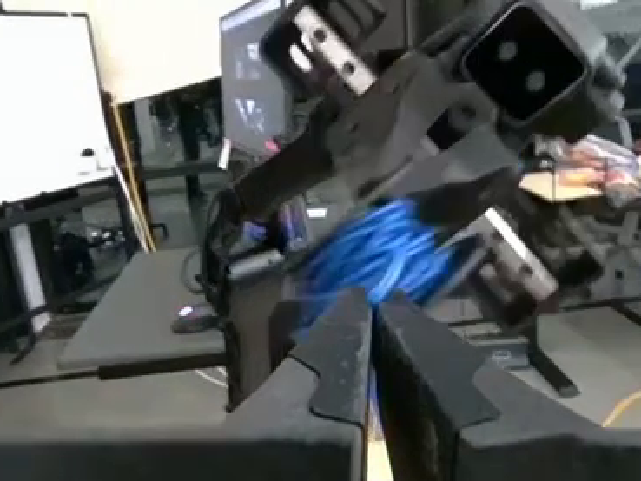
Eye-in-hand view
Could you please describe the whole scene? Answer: Dark gripper jaws point into a room from the bottom of the photo, with a bundle of bright blue strands just beyond their tips. Black robotic equipment with metal plates fills the middle and upper right, partly blurred. Behind it are a grey table with a computer mouse, a white board on the left and a screen near the top.
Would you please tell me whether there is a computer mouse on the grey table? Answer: Yes, there is.
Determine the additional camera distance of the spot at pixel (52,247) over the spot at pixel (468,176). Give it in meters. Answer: Approx. 2.91 m
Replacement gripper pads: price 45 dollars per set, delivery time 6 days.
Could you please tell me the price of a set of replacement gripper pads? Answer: A set of replacement gripper pads costs 45 dollars.
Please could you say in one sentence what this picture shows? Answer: It shows a gripper's view of black robotic equipment and a bundle of blue strands in a workspace with a table and a screen.
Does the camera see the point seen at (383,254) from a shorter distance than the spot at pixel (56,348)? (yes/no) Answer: Yes
